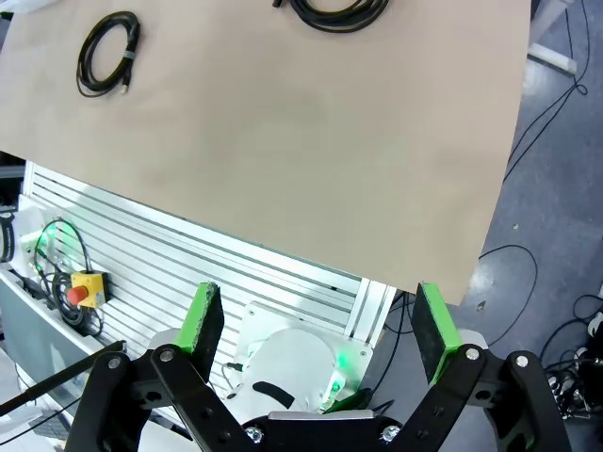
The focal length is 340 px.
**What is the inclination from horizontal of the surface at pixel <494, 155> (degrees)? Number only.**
0

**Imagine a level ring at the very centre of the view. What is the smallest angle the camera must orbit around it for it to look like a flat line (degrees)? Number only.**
73

